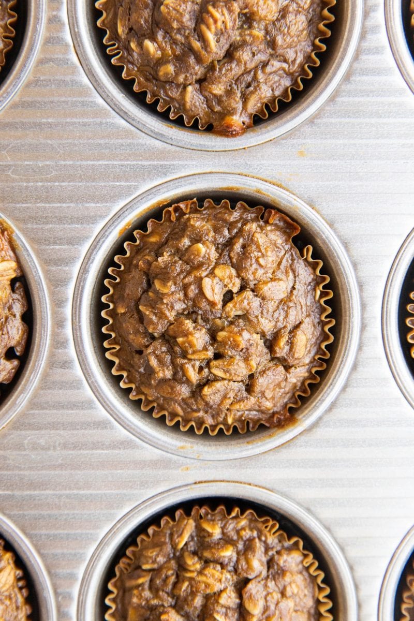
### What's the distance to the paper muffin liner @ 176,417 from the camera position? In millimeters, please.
About 165 mm.

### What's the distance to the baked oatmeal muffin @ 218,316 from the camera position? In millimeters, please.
About 155 mm.

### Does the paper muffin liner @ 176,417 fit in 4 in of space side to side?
Yes

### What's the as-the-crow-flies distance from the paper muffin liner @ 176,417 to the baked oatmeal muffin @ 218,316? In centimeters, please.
Around 3.3 cm.

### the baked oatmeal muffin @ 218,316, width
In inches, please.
roughly 2.6 in

